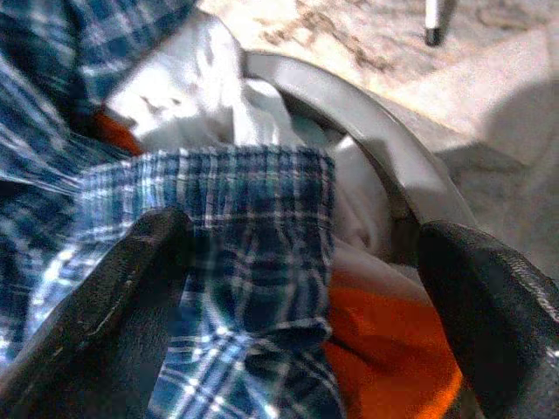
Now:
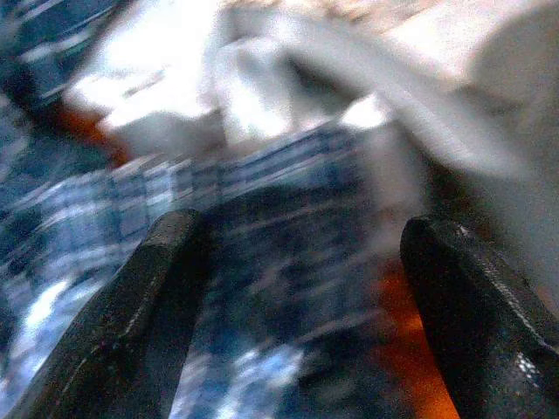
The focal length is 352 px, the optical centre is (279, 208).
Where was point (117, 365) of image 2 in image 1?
on the gripper
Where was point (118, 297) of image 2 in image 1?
on the gripper
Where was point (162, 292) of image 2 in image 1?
on the gripper
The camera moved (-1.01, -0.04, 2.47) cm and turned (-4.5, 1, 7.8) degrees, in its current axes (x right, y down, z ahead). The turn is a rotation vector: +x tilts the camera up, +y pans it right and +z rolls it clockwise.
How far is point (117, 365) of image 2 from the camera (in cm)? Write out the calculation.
Match in image 1: it moves with the camera, so can't triangulate
Depth by eye ≈ 5.6 cm
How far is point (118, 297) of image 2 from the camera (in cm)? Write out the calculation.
Match in image 1: it moves with the camera, so can't triangulate
Depth by eye ≈ 6.4 cm
